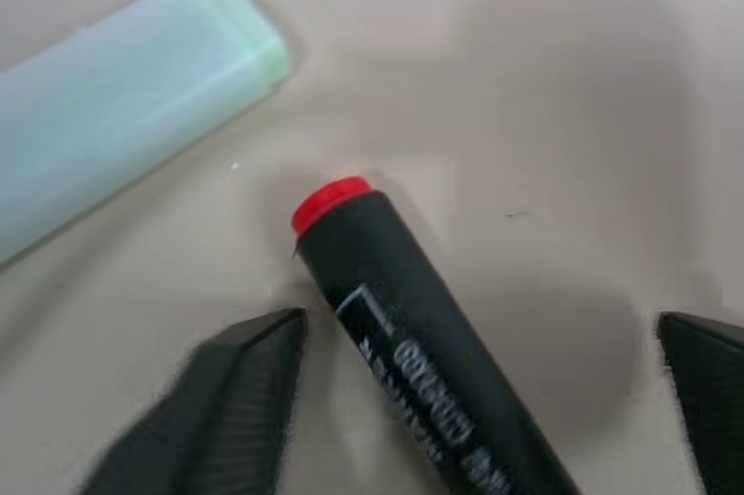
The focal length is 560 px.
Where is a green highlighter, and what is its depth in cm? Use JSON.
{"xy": [105, 104], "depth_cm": 9.6}
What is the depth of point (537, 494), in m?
0.085
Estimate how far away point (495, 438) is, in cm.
8.6
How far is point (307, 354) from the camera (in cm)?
10.1
